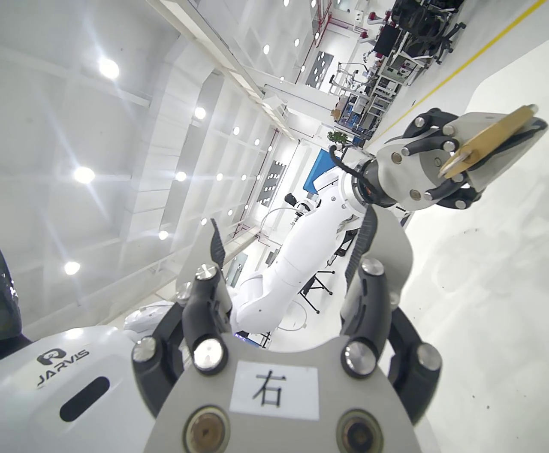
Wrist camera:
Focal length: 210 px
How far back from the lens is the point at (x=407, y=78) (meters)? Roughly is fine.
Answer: 5.0
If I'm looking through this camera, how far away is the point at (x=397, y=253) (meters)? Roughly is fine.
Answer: 0.1
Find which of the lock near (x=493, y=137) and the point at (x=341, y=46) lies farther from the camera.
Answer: point at (x=341, y=46)
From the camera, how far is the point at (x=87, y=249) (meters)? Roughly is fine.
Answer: 3.5
